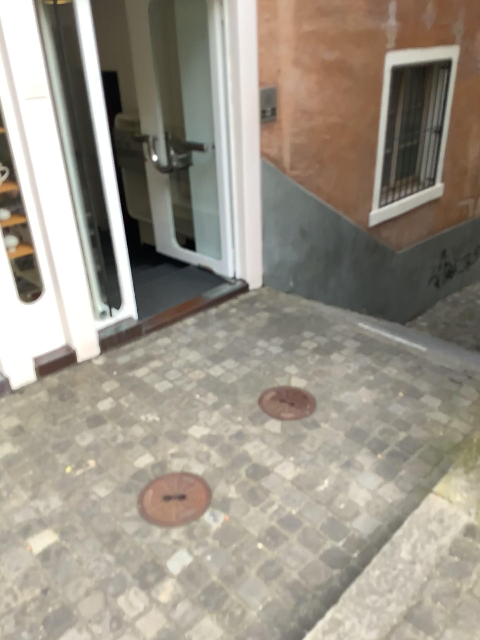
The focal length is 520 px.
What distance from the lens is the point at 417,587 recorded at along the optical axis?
1.62 meters

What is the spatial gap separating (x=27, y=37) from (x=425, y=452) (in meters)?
2.64

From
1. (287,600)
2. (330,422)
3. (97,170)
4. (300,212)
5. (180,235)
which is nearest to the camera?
(287,600)

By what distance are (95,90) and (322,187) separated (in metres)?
2.13

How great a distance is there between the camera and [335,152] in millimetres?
4320

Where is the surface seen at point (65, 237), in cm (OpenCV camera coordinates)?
(-93, -41, 281)

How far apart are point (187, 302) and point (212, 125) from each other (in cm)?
126

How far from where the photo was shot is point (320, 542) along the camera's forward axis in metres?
1.95

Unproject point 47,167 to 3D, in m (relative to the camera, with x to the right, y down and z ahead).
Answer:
(-0.97, -0.74, 2.65)

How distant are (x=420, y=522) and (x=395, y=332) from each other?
186 cm

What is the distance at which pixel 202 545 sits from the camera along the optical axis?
1.96 meters

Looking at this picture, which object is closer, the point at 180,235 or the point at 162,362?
the point at 162,362

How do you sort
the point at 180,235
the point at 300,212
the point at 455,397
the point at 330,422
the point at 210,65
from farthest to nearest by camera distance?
the point at 180,235 → the point at 300,212 → the point at 210,65 → the point at 455,397 → the point at 330,422

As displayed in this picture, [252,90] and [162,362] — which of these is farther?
[252,90]

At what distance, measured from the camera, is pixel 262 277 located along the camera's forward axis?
4160 millimetres

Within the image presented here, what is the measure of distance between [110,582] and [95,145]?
2.21m

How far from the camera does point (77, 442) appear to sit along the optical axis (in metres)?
2.51

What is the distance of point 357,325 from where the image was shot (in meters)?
3.58

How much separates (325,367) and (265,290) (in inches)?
47.4

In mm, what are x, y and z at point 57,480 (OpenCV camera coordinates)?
(-791, 728, 2279)

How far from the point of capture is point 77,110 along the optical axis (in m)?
2.81

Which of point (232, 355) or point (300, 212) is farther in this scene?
point (300, 212)

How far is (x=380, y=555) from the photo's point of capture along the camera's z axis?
1755mm
